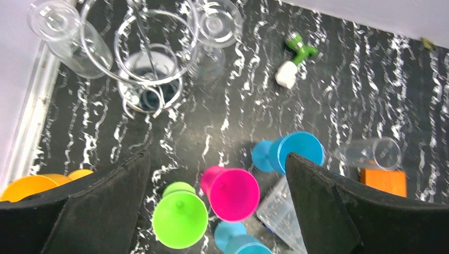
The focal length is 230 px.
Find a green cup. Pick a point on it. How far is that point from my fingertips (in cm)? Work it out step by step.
Where the fingertips would meet: at (216, 156), depth ≈ 14.9 cm
Green cup: at (180, 215), depth ≈ 35.8 cm
Ahead = object depth - fingertip depth = 35.8 - 14.9 = 20.9 cm
Right of the fingertips ≈ -6.1 cm
Down from the fingertips ≈ 11.8 cm
Distance = √(ahead² + right² + down²) = √(20.9² + (-6.1)² + 11.8²) = 24.8 cm
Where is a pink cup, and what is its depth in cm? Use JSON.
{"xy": [230, 185], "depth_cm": 45.5}
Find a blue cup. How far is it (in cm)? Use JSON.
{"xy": [299, 142], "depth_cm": 43.4}
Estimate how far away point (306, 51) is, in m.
0.577
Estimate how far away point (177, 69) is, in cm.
52.0
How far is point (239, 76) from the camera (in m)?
0.562
